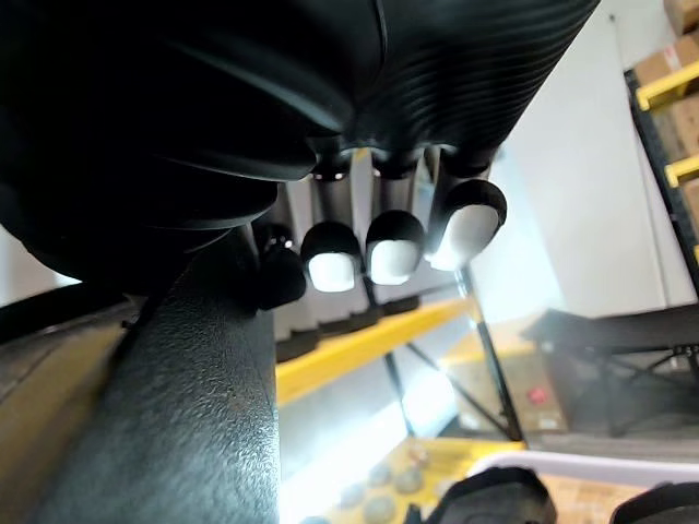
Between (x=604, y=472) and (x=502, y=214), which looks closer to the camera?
(x=502, y=214)

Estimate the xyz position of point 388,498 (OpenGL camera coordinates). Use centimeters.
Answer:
(13.1, -61.5, -92.2)

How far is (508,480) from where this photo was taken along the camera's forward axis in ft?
1.249

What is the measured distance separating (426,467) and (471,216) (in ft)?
3.707

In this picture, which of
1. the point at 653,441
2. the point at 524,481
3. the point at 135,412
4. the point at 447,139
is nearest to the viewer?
the point at 135,412

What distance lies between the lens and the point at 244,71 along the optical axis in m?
0.047

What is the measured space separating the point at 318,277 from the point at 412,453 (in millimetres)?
1204

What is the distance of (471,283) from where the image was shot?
1.134 m

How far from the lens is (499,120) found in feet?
0.252

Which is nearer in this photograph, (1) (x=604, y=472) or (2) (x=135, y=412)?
(2) (x=135, y=412)

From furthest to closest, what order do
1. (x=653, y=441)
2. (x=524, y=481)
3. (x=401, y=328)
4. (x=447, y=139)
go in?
(x=653, y=441), (x=401, y=328), (x=524, y=481), (x=447, y=139)

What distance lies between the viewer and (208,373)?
6.8 centimetres

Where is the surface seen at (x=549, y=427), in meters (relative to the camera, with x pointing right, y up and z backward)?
(0.881, -0.636, -1.400)

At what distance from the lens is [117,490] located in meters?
0.044

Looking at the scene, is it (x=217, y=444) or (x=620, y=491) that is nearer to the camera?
(x=217, y=444)

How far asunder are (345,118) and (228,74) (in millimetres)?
25

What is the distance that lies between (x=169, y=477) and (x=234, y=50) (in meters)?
0.064

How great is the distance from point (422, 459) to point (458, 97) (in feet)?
3.972

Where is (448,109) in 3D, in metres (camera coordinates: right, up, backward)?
(0.023, 0.036, -0.072)

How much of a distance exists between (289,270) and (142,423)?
5.8 centimetres

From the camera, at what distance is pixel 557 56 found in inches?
2.64

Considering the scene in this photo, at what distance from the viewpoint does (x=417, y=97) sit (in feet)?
0.225

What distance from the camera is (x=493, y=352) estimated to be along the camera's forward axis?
1119mm
